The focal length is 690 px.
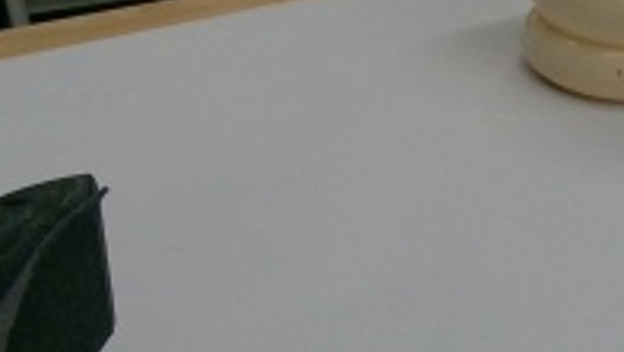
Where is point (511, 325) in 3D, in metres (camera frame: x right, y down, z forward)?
(0.069, 0.051, 0.231)

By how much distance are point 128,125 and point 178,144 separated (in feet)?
0.108

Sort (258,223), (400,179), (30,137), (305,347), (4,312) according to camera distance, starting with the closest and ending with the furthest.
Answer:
(4,312), (305,347), (258,223), (400,179), (30,137)

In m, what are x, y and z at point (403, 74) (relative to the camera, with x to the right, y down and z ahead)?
(0.054, -0.059, 0.395)

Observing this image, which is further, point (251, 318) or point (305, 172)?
point (305, 172)

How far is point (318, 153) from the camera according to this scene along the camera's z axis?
1.061 feet

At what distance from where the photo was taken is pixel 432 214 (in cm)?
28.3

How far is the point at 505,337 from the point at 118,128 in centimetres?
21.2

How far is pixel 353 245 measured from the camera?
268mm

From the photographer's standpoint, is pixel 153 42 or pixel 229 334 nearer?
pixel 229 334

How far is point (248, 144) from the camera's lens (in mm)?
331

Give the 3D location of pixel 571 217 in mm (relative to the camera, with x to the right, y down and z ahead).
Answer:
(110, 17, 281)

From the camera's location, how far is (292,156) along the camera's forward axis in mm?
322

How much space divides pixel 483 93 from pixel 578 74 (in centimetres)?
5.2

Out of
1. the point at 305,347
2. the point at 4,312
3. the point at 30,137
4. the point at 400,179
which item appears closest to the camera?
the point at 4,312

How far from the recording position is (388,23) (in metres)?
0.462

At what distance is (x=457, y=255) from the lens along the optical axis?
0.859 feet

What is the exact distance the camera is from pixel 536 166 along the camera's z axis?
0.313 metres

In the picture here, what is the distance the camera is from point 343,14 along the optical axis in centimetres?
47.7

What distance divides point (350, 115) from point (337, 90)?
0.093ft

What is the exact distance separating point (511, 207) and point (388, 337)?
9.3 cm

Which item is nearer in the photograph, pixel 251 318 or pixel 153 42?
pixel 251 318
